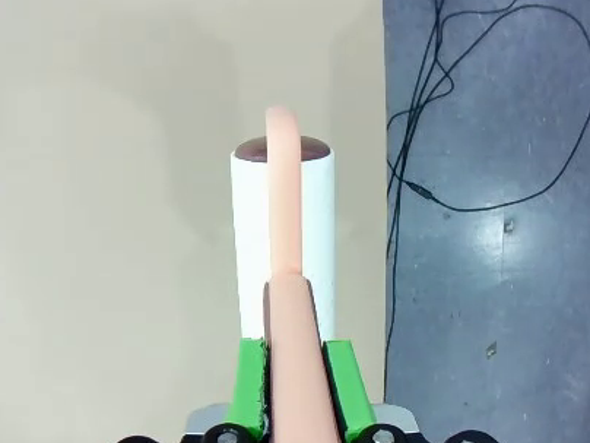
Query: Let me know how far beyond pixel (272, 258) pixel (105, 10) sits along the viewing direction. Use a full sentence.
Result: Depth-wise, pixel (105, 10) exceeds pixel (272, 258) by 6.0 inches.
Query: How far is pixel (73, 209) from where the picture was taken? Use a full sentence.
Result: The picture puts pixel (73, 209) at a depth of 14.7 inches.
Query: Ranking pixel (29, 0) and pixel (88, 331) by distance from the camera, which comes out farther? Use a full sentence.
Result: In this photo, of pixel (29, 0) and pixel (88, 331), the more distant one is pixel (88, 331).
